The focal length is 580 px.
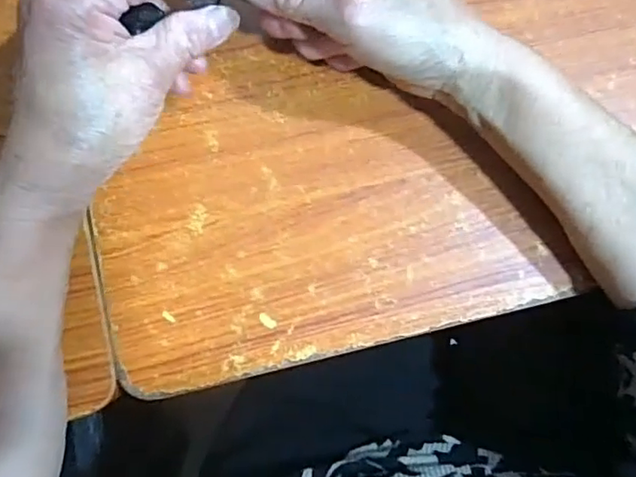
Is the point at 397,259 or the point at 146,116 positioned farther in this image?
the point at 397,259

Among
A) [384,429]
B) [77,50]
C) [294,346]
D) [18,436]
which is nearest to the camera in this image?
[77,50]

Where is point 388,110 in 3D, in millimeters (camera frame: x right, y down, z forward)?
(41, -75, 329)

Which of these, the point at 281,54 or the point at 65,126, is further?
the point at 281,54

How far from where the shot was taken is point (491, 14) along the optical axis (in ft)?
1.11

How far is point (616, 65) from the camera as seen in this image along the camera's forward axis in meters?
0.34

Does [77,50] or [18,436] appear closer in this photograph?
[77,50]

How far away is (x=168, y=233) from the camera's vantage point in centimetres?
32.1

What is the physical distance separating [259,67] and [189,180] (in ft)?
0.25

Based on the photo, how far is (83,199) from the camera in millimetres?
267

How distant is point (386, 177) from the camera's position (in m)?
0.33

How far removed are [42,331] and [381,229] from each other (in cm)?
17.5

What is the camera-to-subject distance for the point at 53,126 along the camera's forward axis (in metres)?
0.25

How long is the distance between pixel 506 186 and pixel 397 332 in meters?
0.10

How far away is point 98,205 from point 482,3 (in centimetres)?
25.3

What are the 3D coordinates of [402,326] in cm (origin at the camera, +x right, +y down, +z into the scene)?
(4.7, 4.7, 32.3)

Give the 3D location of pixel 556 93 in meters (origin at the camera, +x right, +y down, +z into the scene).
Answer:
(0.113, -0.069, 0.267)

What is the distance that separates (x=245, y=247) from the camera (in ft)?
1.06

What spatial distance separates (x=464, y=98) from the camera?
0.899 feet

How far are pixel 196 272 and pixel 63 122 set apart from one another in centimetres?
10.9

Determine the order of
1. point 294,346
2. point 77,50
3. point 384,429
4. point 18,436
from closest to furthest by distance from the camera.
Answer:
point 77,50
point 18,436
point 294,346
point 384,429

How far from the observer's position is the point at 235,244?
0.32m

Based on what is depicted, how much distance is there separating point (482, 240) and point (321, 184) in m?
0.10
